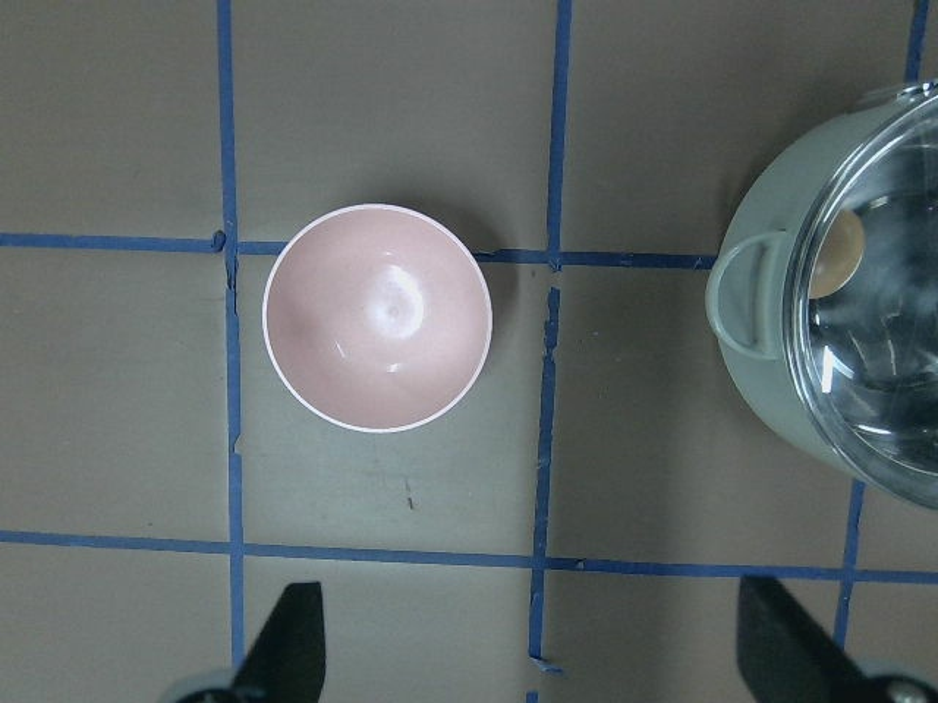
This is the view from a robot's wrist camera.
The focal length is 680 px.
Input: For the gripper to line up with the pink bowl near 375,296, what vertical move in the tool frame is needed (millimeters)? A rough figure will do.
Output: up 63
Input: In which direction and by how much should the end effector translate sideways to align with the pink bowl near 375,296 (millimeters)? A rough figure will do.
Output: left 84
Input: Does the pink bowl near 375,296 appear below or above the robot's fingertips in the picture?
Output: above
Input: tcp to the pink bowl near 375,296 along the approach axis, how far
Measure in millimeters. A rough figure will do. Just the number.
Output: 345
